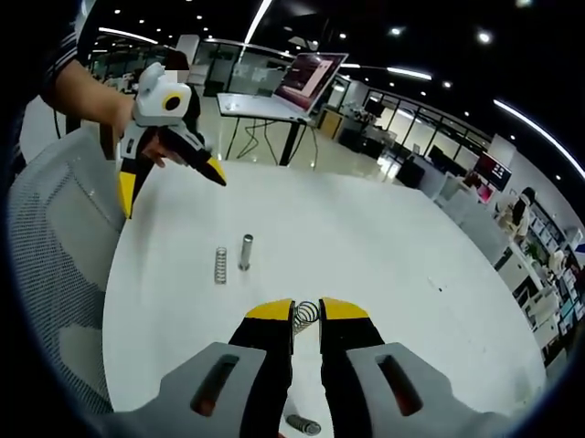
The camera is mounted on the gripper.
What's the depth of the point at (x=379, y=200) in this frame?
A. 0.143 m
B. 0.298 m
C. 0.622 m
C
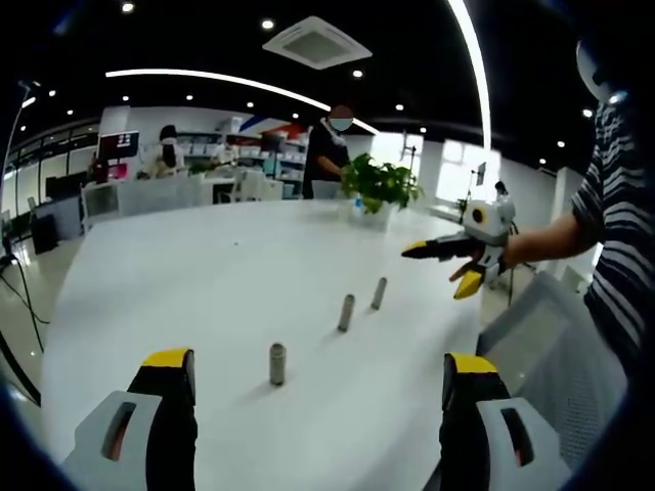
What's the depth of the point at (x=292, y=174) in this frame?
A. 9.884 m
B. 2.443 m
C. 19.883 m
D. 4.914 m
D
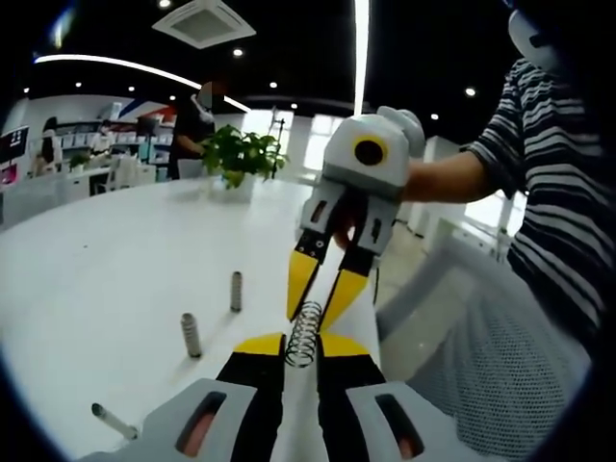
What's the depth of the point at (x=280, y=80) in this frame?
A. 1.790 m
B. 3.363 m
B
